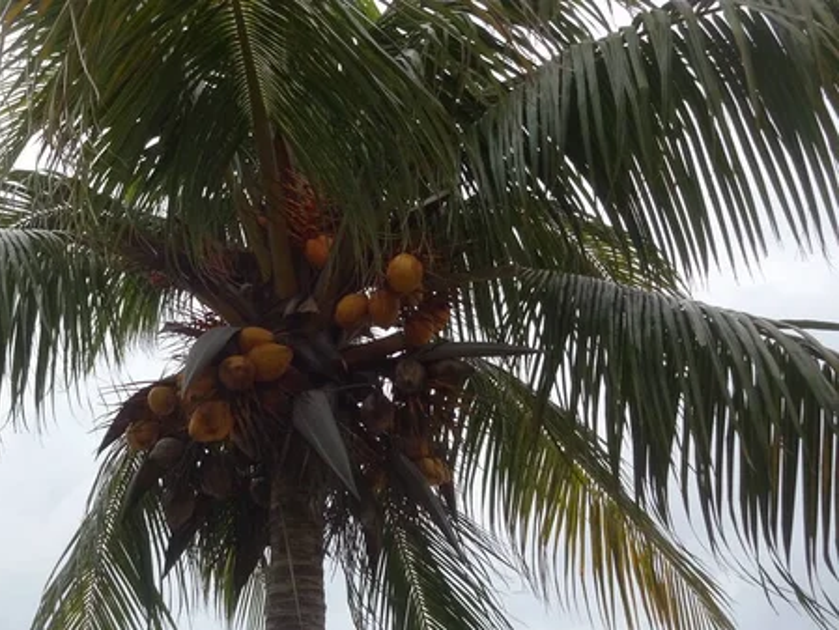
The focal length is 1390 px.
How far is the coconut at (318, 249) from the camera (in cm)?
423.4
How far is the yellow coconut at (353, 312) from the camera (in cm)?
409.4
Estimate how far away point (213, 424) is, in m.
3.988
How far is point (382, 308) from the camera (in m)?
4.074
